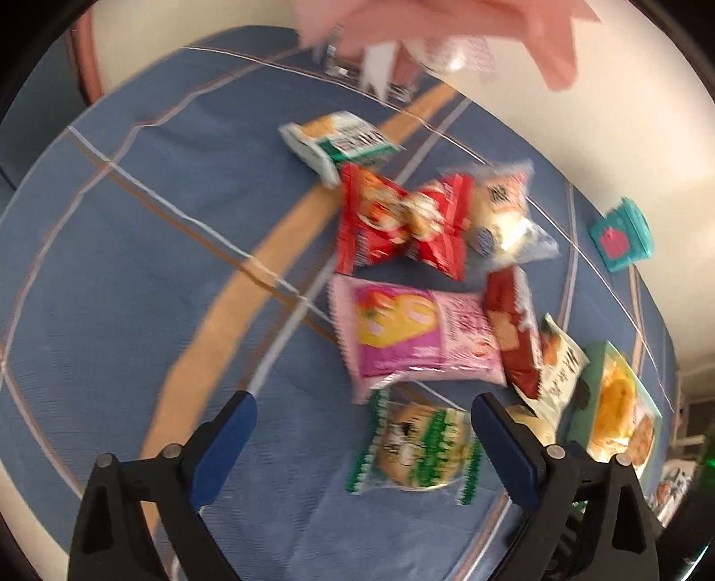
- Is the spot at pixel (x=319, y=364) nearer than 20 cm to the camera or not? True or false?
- True.
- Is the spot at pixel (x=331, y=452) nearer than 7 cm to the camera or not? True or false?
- False.
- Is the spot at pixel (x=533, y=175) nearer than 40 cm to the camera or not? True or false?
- True.
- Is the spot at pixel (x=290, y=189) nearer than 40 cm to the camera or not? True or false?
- True.
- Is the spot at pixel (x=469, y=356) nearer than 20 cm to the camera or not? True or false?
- True.
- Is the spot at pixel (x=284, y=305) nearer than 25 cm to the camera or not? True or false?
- True.
